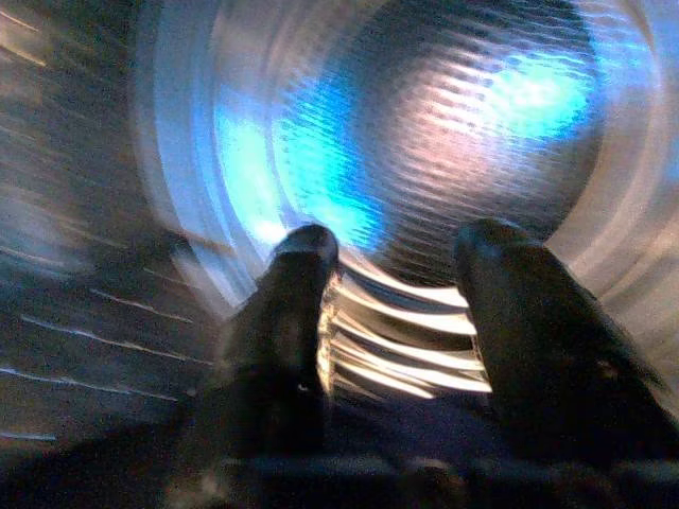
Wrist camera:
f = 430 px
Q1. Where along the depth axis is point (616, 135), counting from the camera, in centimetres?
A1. 37.9 centimetres

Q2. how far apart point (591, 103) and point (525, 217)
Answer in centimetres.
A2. 11.5 centimetres

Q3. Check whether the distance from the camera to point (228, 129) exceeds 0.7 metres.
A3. no

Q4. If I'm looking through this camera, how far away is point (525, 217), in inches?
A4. 16.7 inches

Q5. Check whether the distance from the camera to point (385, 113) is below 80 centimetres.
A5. yes

